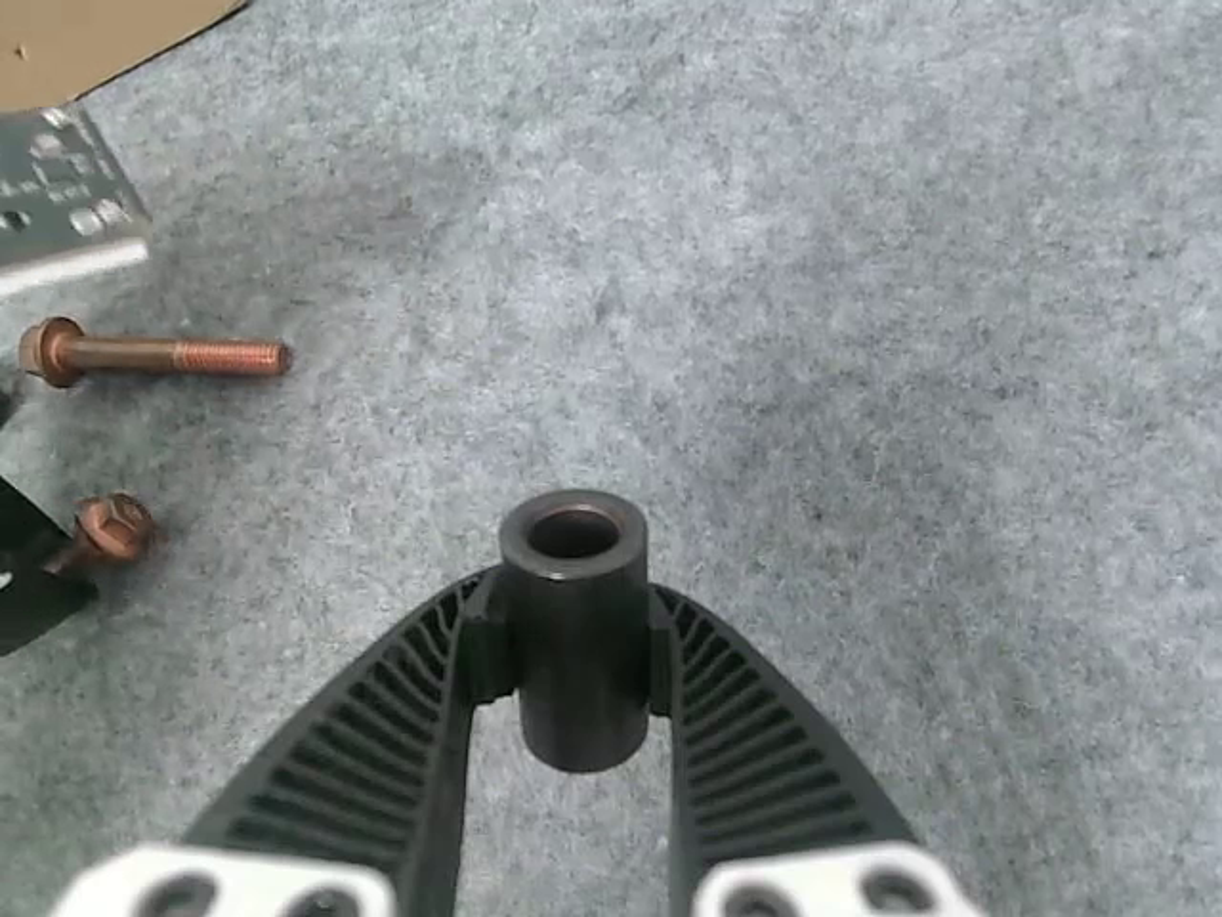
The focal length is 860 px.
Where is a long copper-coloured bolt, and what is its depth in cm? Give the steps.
Position in the image: (117, 526)
Edge pixels: (89, 498), (102, 562)
Apparent span = sqrt((102 - 89)^2 + (562 - 498)^2) = 65 px
Physical span: about 1.7 cm
Depth = focal length * physical span / apparent span = 860 * 1.7 / 65 = 22.5 cm
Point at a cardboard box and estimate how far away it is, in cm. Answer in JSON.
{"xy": [62, 46], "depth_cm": 26.9}
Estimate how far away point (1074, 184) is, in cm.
23.7
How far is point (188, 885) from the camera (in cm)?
7.2
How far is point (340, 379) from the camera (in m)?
0.249
